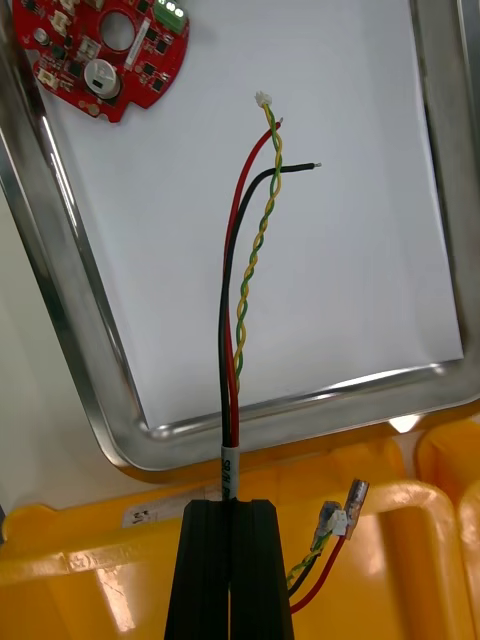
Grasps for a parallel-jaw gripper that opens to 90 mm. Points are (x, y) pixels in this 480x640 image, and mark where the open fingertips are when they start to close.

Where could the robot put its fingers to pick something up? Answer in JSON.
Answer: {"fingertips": [[223, 369], [261, 171]]}

